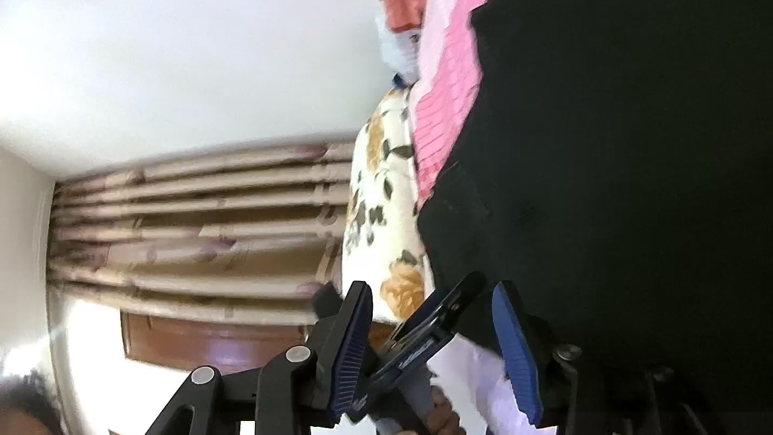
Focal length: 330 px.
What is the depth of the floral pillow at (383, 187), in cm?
86.7
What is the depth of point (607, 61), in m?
0.102
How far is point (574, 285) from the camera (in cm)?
14.5
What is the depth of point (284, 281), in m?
1.156
